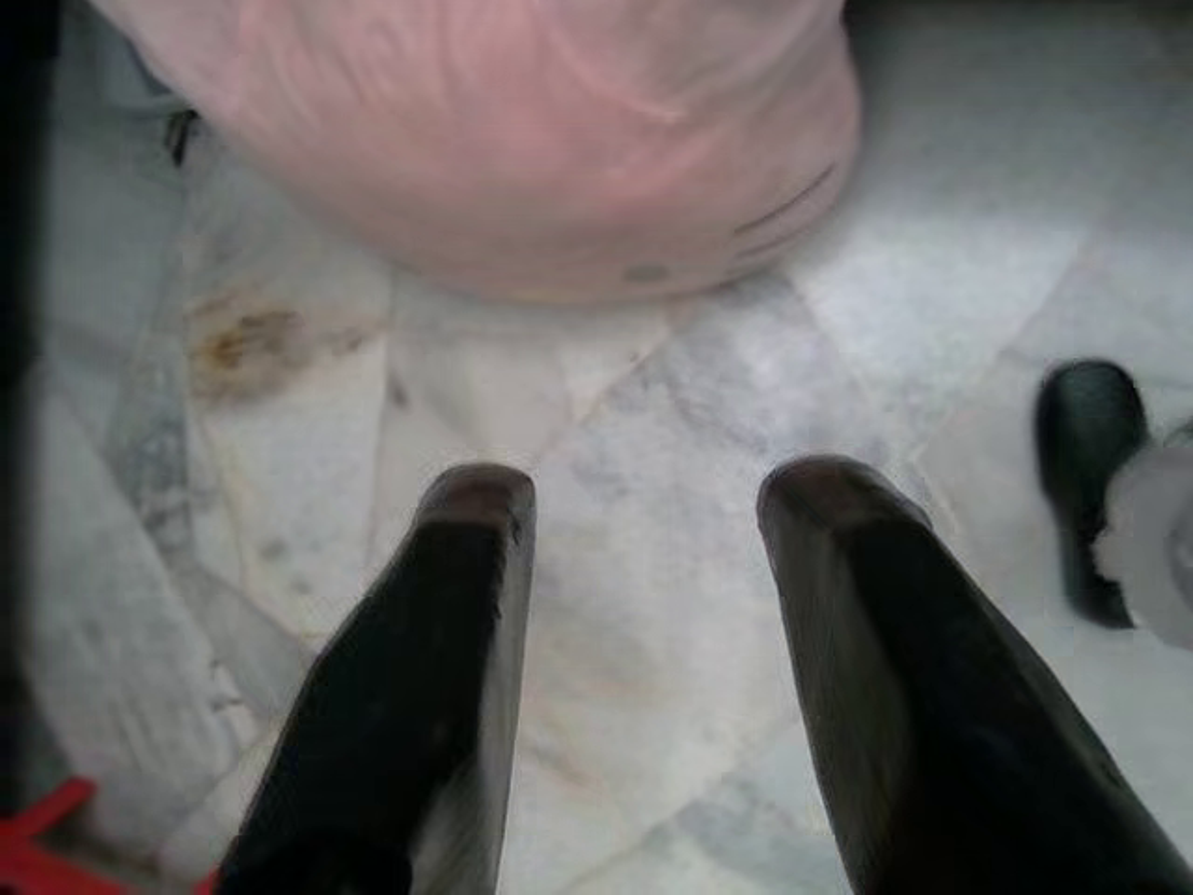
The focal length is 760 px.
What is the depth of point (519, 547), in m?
0.088
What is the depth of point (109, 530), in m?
0.895
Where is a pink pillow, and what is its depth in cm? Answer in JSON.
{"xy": [535, 150], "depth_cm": 39.2}
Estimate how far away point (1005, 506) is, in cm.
57.6
